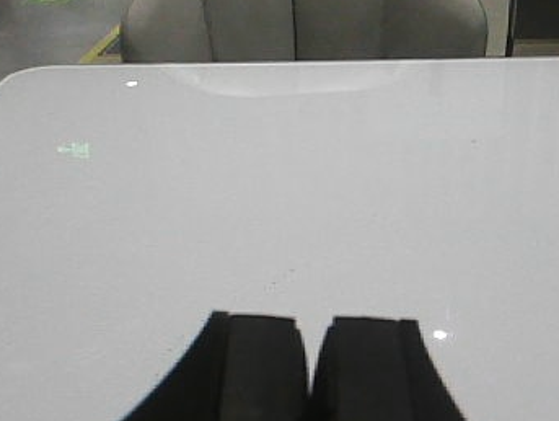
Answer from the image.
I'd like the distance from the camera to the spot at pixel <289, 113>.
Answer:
756 mm
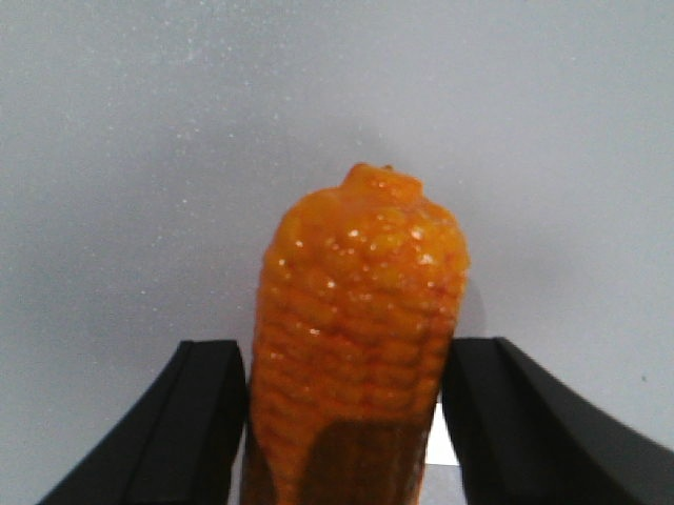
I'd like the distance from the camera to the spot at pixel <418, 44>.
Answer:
142 mm
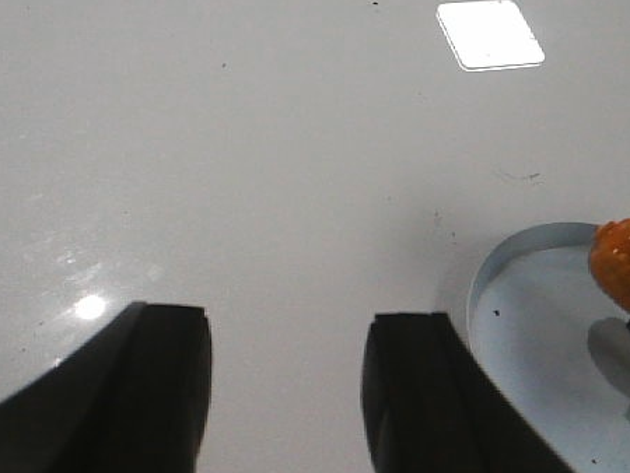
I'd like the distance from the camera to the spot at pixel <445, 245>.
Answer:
489 mm
